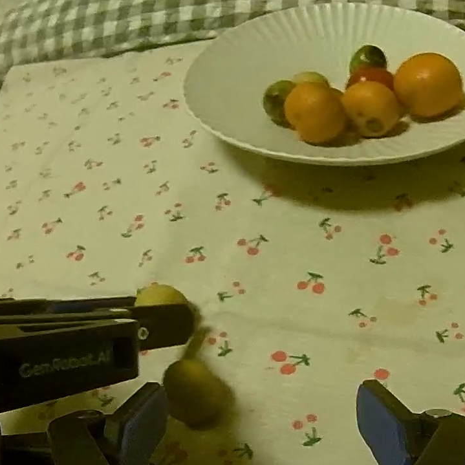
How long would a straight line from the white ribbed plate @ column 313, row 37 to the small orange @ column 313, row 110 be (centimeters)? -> 13.5
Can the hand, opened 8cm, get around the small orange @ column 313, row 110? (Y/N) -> Y
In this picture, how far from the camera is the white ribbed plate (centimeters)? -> 34.5
